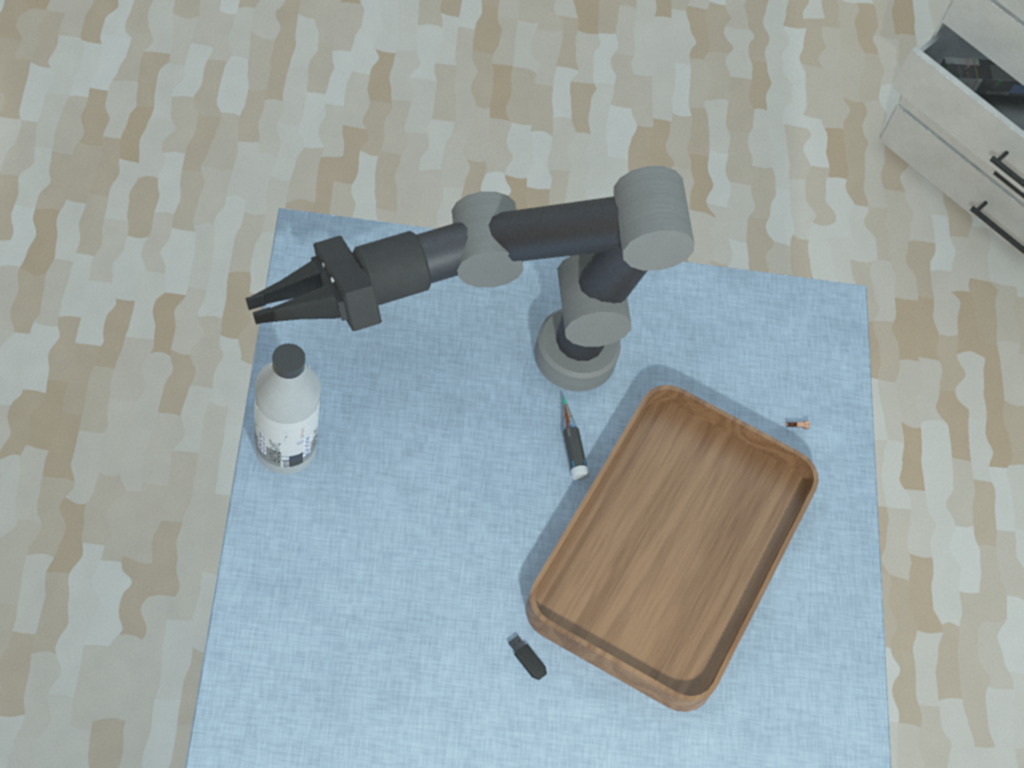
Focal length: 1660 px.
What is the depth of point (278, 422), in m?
1.54
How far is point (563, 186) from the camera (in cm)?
285.1
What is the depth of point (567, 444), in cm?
167.5
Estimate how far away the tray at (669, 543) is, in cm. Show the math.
Actual span ≈ 19.9 cm
Endpoints: (585, 495), (762, 596)
Span in the image = √((762 - 585)² + (596 - 495)²) = 204 px
Distance from the camera = focal length · actual span / span in the image = 1660 · 19.9 / 204 = 161.9 cm
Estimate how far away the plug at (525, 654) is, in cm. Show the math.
Actual span ≈ 4.5 cm
Endpoints: (513, 639), (542, 677)
Span in the image = √((542 - 513)² + (677 - 639)²) = 48 px
Distance from the camera = focal length · actual span / span in the image = 1660 · 4.5 / 48 = 155.6 cm
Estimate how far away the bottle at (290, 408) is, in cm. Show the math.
Actual span ≈ 5.8 cm
Endpoints: (255, 408), (318, 408)
Span in the image = 318 - 255 = 63 px
Distance from the camera = focal length · actual span / span in the image = 1660 · 5.8 / 63 = 152.8 cm
